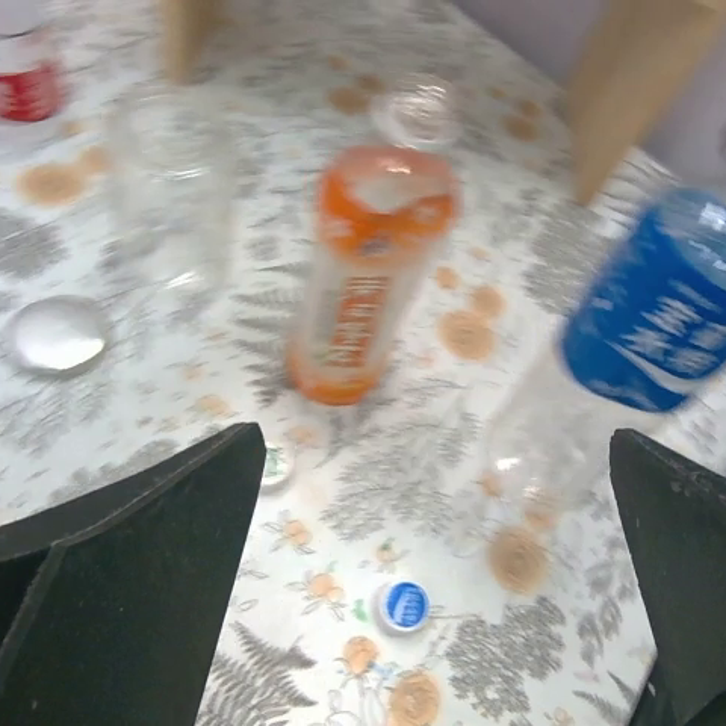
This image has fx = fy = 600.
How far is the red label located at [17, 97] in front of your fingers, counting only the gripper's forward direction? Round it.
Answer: ~12 inches
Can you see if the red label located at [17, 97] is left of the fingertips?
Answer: yes
